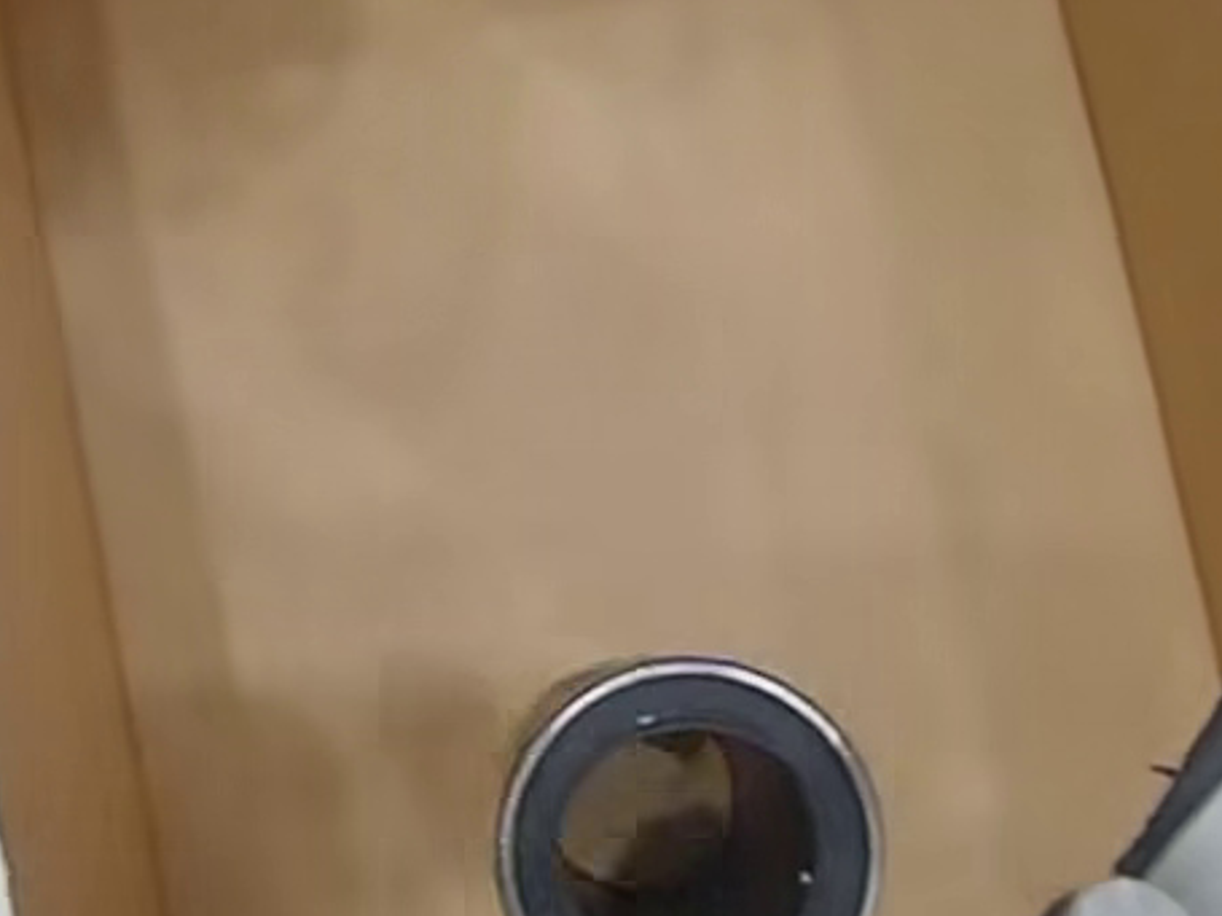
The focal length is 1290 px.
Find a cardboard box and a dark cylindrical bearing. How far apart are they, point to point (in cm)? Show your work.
Cardboard box: at (927, 65), depth ≈ 24.1 cm
Dark cylindrical bearing: at (688, 855), depth ≈ 23.3 cm
Difference across the image ≈ 15.6 cm
Depth difference = 24.1 - 23.3 = 0.8 cm
Straight-line distance = √(difference across the image² + depth difference²) = √(15.6² + 0.8²) = 15.6 cm
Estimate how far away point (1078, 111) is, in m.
0.240
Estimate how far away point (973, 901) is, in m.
0.233
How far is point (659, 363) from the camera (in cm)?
24.0
